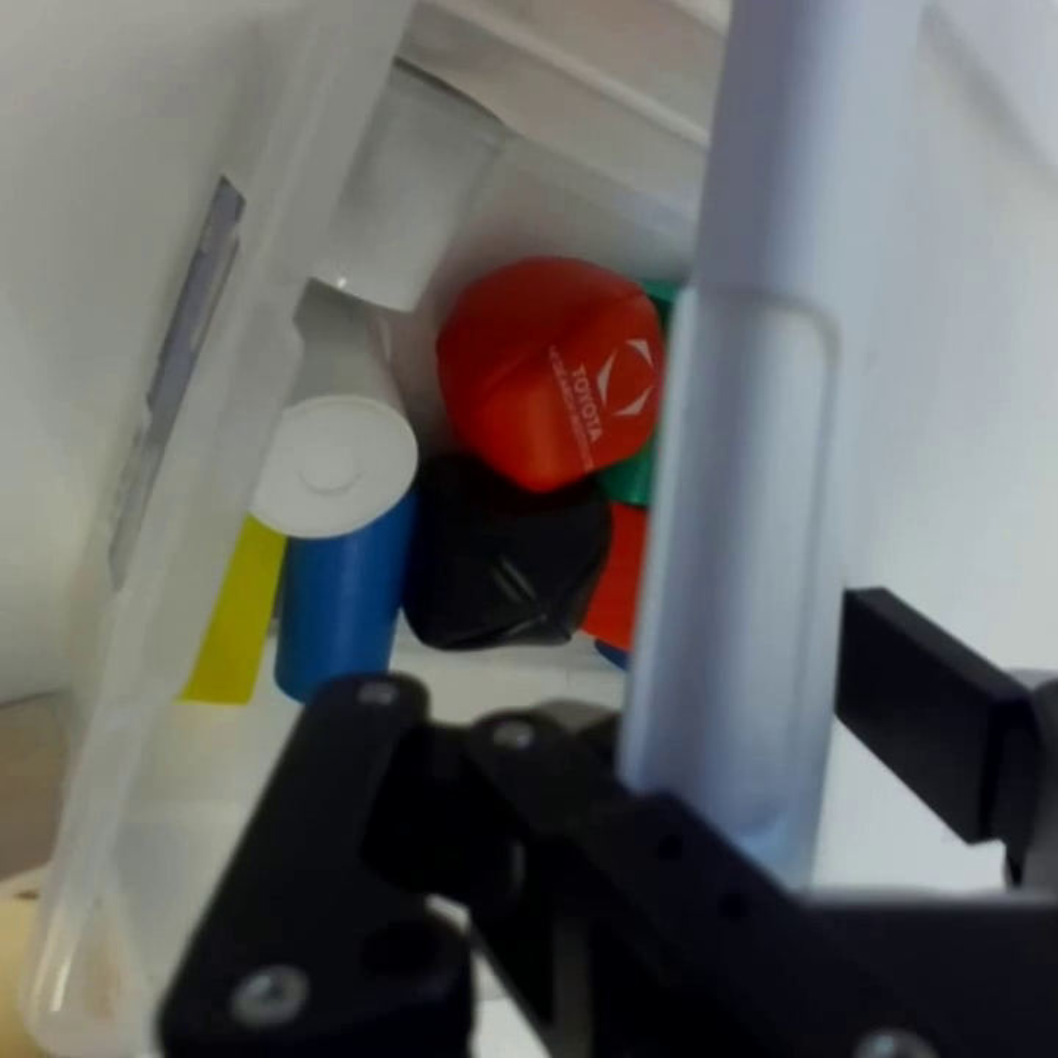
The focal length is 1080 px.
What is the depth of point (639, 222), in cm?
30.8
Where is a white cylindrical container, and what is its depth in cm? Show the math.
Location: (340, 460)
Opposite edges: (321, 537), (373, 320)
Apparent size = sqrt((373 - 321)^2 + (537 - 320)^2) = 223 px
Physical size: about 5.5 cm
Distance = focal length * physical size / apparent size = 1080 * 5.5 / 223 = 26.6 cm
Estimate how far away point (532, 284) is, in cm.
27.9
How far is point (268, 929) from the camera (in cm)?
8.9
